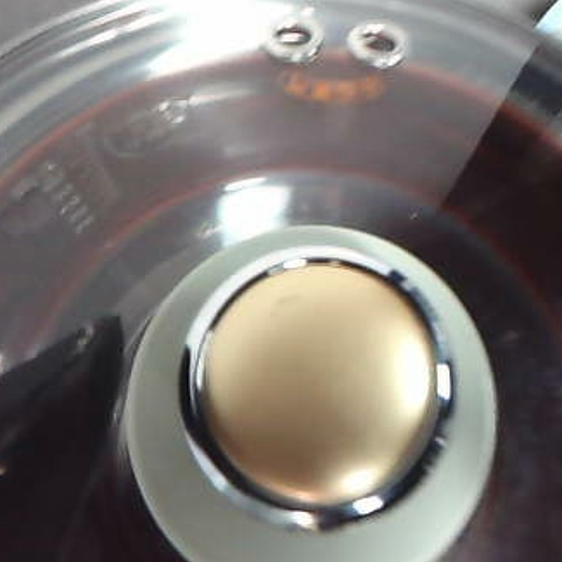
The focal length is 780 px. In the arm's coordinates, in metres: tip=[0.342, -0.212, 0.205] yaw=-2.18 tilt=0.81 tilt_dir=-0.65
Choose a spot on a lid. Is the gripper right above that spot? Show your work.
Lid: at (275, 165)
Where the gripper would land: (350, 341)
Gap right in the picture ≈ -0.020 m
Gap up in the picture ≈ 0.078 m
Picture right, in the arm's axes = (cos(yaw), sin(yaw)) = (cos(-2.18), sin(-2.18)) = (-0.572, -0.820)
Picture up, in the arm's axes = (-sin(yaw), cos(yaw)) = (0.820, -0.572)
Move = gap right · picture right + gap up · picture up = -0.020 · (-0.572, -0.820) + 0.078 · (0.820, -0.572) = (0.075, -0.028) m
Target = tip + move = (0.342, -0.212) + (0.075, -0.028) = (0.417, -0.240) m
Distance to move = √(0.075² + (-0.028)²) = 0.080 m
Lined up (within 0.02 m)? 0.080 ≥ 0.02, so no
